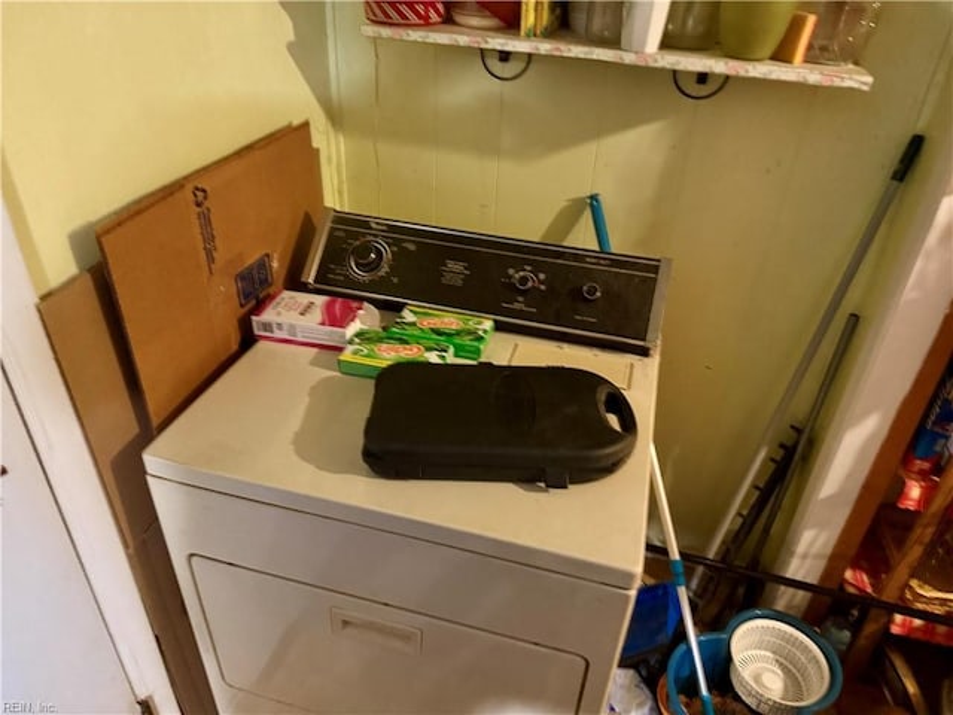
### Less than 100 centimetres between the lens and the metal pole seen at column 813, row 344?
no

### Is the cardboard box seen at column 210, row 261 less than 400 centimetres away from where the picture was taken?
yes

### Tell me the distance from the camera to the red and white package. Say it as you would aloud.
one hundred seventy centimetres

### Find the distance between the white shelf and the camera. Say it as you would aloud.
one hundred sixty-one centimetres

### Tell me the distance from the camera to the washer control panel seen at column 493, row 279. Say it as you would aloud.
one hundred eighty centimetres

